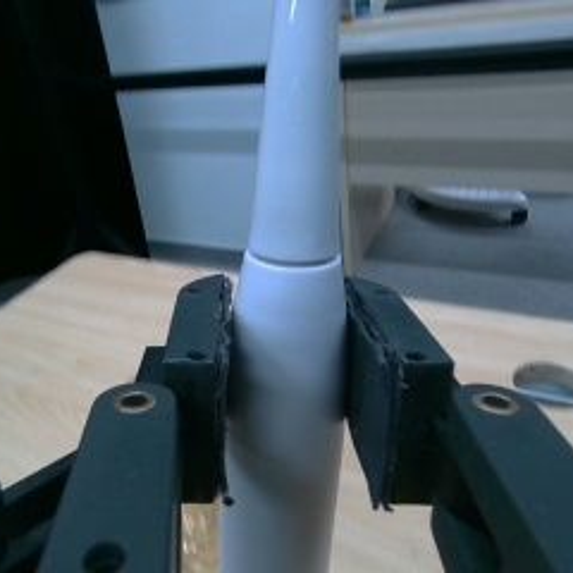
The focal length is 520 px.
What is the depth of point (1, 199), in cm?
155.3
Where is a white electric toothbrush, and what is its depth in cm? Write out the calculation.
Position in the image: (285, 387)
Opposite edges: (238, 283), (343, 290)
Size in pixels = √((343 - 238)² + (290 - 283)²) = 105 px
Physical size ≈ 1.8 cm
Depth = focal length · physical size / size in pixels = 520 · 1.8 / 105 = 8.9 cm
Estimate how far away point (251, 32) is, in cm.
129.6
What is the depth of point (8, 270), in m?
1.63
